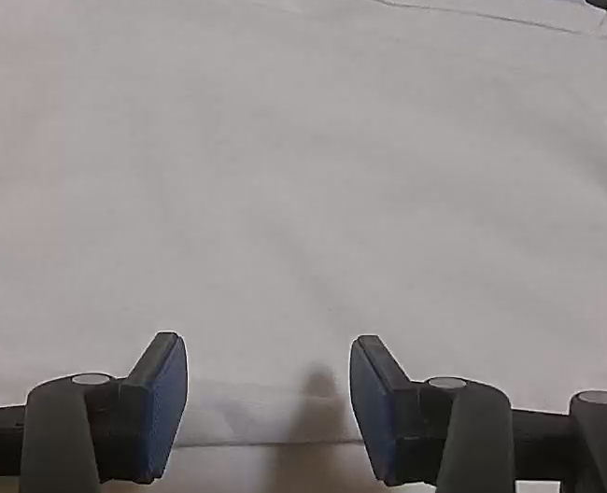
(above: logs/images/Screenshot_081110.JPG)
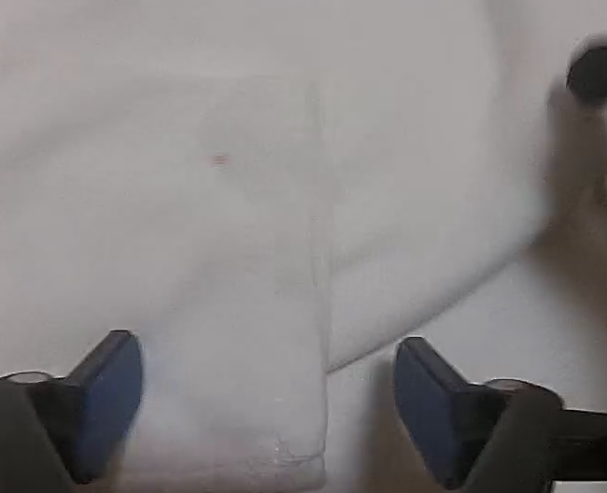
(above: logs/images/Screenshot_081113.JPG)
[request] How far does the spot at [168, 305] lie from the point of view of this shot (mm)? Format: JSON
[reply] {"estimate_mm": 168}
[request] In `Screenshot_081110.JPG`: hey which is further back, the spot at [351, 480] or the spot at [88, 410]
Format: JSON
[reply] {"estimate": "spot at [351, 480]"}
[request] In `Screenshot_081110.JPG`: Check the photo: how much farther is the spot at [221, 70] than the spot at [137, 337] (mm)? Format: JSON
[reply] {"estimate_mm": 43}
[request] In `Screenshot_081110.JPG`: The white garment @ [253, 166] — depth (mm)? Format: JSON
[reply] {"estimate_mm": 229}
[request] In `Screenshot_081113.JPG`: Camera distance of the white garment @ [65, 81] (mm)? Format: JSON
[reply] {"estimate_mm": 187}
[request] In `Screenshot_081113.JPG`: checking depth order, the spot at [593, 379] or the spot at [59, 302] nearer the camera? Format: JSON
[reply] {"estimate": "spot at [59, 302]"}
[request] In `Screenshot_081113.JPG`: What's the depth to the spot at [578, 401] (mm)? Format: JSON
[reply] {"estimate_mm": 189}
